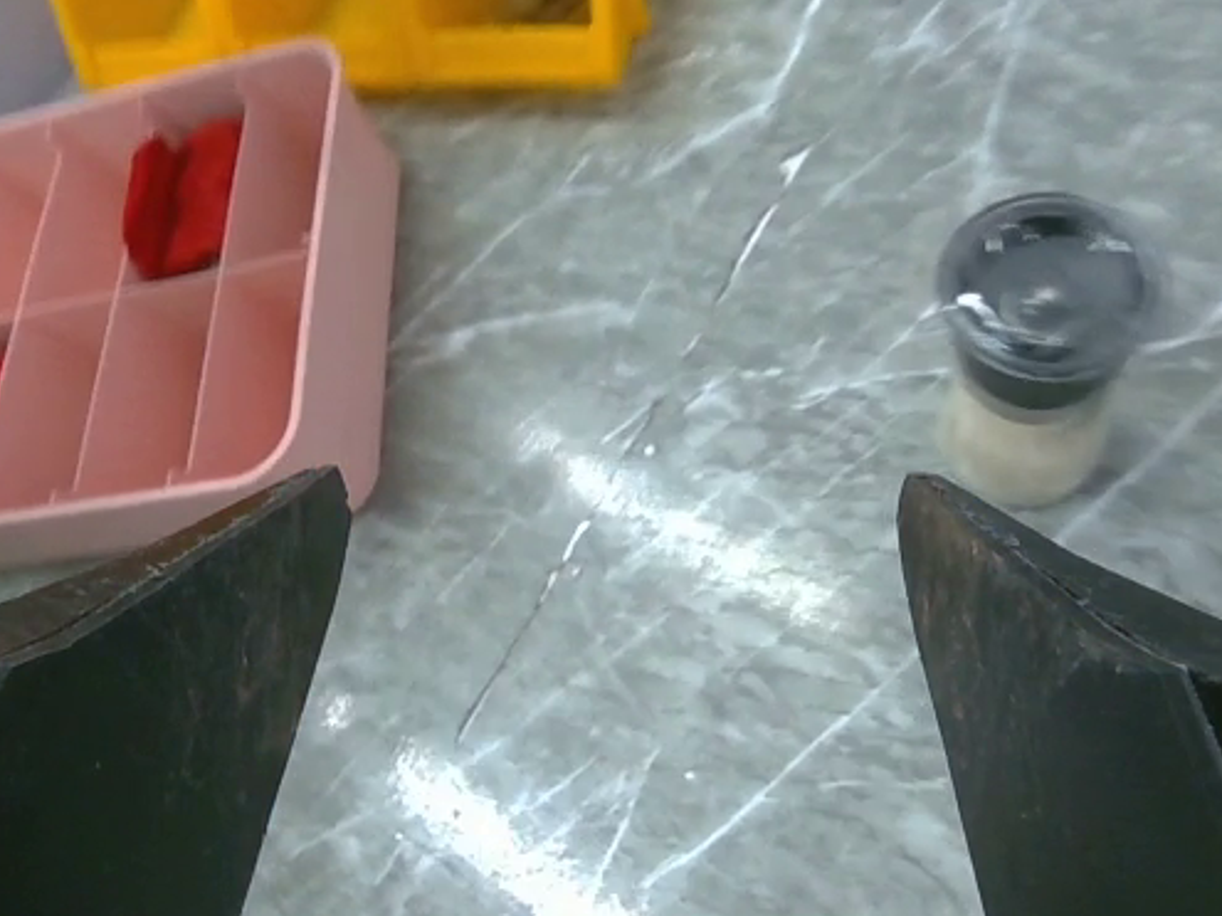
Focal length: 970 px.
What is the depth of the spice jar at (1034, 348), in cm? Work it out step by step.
Real span ≈ 5.0 cm
Opposite edges: (944, 316), (1113, 377)
Apparent span = √((1113 − 944)² + (377 − 316)²) = 180 px
Distance from the camera = focal length × real span ÷ apparent span = 970 × 5.0 ÷ 180 = 26.9 cm
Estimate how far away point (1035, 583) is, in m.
0.10
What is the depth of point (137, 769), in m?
0.09
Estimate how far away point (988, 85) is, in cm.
47.0
